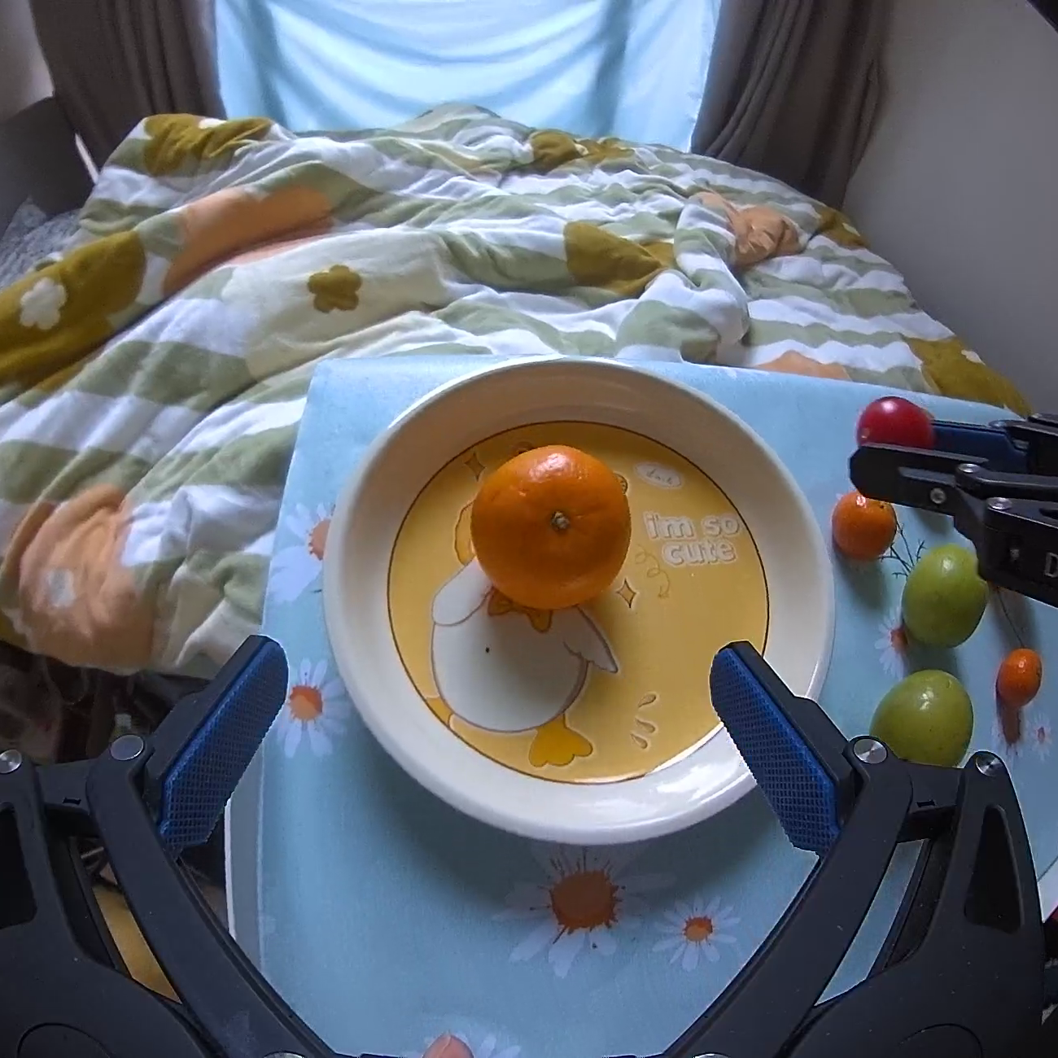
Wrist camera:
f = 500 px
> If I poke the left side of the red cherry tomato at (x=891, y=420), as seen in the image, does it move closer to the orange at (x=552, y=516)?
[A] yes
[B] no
[B]
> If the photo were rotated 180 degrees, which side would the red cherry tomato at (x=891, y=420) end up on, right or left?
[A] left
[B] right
[A]
